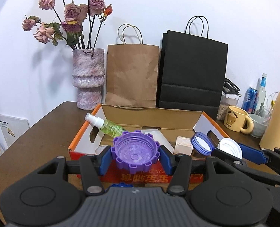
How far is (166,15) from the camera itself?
19.02 inches

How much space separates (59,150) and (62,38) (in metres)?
0.40

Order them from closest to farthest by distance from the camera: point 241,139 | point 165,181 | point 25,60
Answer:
point 165,181
point 241,139
point 25,60

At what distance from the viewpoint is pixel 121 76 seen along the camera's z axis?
0.54 m

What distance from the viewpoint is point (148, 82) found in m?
0.53

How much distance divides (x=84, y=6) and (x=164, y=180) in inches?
20.17

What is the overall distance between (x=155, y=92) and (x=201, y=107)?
0.640ft

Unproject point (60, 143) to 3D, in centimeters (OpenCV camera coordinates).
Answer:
(-21.3, 8.1, 32.4)

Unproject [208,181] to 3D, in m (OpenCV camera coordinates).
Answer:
(0.037, 0.036, 0.061)

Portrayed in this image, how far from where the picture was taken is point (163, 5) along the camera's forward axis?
0.47 metres

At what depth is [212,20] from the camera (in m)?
0.48

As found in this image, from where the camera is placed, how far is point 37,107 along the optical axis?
2.181 feet

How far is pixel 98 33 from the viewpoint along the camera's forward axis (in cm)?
52.0

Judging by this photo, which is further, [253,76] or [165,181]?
[253,76]

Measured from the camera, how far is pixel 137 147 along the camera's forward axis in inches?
6.11

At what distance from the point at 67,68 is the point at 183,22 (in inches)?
22.46

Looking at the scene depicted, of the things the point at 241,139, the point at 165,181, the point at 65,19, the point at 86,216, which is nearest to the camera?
the point at 86,216

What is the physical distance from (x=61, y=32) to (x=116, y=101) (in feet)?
1.26

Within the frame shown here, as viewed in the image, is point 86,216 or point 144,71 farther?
point 144,71

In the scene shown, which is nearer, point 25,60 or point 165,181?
point 165,181

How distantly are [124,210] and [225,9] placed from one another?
794mm

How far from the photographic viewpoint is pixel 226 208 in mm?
40

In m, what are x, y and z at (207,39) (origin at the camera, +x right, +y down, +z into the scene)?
(0.253, -0.277, 0.428)
